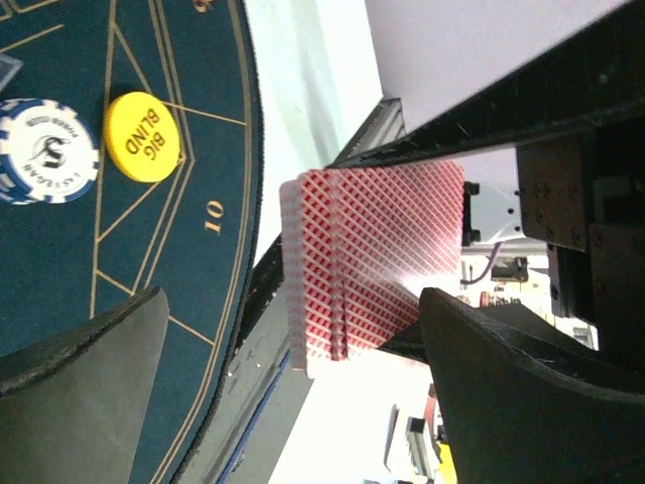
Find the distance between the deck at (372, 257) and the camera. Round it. 15 centimetres
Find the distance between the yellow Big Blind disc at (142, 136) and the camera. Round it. 24 centimetres
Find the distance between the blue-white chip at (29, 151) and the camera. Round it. 15 centimetres
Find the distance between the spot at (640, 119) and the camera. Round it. 13 centimetres
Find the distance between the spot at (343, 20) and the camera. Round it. 54 centimetres
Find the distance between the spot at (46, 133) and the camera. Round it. 16 centimetres
